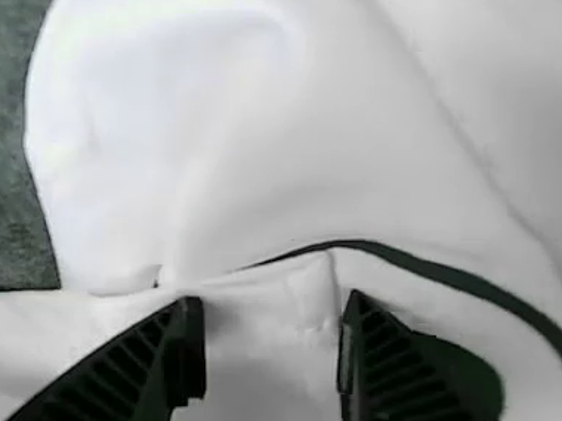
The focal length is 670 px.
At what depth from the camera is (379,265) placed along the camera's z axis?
13.9cm

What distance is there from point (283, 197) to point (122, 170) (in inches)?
1.27

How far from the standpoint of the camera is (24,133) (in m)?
0.12

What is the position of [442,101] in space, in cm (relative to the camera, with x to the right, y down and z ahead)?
(3.0, -2.0, 12.6)

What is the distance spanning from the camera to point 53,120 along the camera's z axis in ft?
0.41

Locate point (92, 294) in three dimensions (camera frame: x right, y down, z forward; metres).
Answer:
(-0.041, 0.018, 0.143)

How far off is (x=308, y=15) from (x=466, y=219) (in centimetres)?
5.0

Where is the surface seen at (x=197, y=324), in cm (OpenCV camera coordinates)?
(-1.6, 2.2, 13.1)

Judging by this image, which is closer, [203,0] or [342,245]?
[203,0]

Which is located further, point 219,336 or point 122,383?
point 219,336

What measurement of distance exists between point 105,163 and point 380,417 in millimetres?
69

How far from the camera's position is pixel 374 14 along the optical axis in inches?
4.70

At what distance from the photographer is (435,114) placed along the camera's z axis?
12.7 centimetres

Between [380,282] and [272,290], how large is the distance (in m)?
0.02

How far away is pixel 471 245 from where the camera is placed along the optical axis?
136mm

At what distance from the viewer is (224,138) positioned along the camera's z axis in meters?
0.13

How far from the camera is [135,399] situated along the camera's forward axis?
0.11 metres

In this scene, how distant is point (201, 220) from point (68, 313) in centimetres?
3.8

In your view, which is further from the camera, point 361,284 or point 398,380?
point 361,284

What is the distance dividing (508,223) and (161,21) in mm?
76

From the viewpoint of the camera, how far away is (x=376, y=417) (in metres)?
0.10
